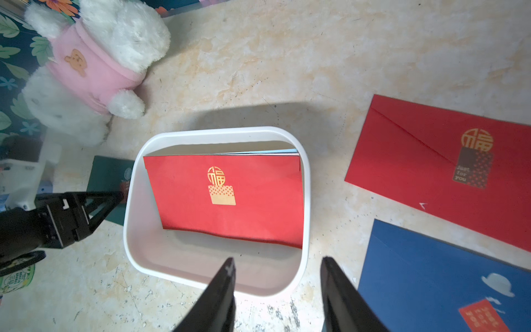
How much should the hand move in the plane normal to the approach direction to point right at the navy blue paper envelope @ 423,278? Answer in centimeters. 15.5 centimeters to the right and 9.9 centimeters down
